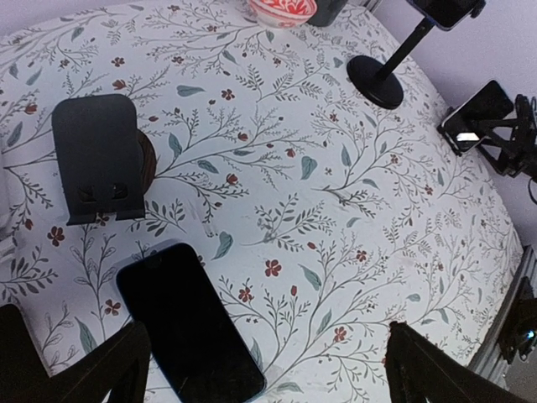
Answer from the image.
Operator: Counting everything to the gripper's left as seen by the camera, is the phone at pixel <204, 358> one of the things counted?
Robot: Yes
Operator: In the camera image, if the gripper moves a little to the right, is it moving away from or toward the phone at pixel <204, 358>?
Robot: Away from
